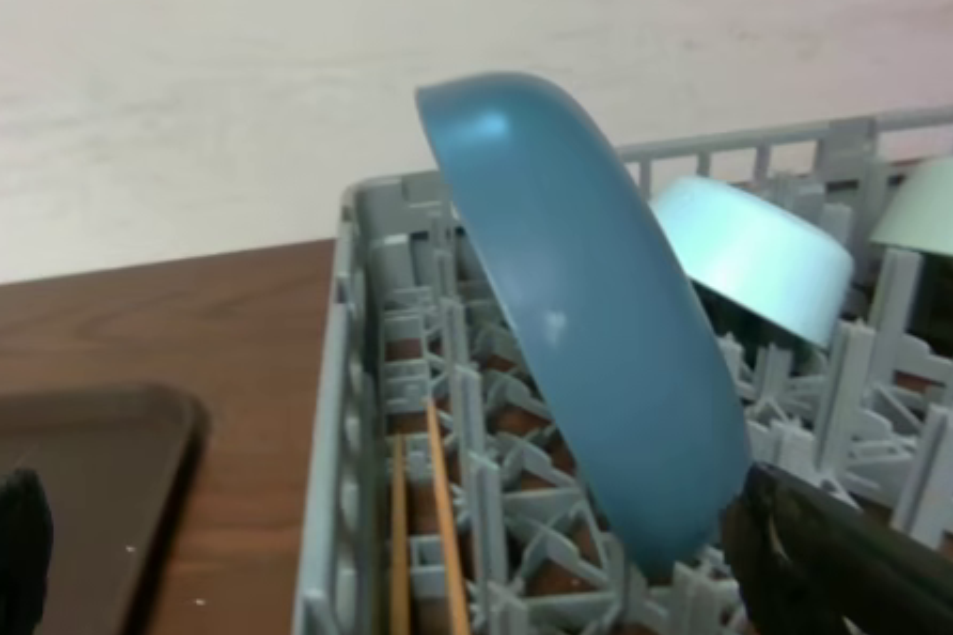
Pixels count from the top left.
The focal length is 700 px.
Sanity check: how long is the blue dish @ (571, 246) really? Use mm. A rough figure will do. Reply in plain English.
The physical length of the blue dish @ (571, 246) comes to roughly 155 mm.
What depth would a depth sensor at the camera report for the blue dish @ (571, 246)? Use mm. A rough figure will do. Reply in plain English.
The blue dish @ (571, 246) is at a depth of 187 mm.
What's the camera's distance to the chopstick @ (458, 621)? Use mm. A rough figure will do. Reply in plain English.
The distance between the camera and the chopstick @ (458, 621) comes out to 268 mm.
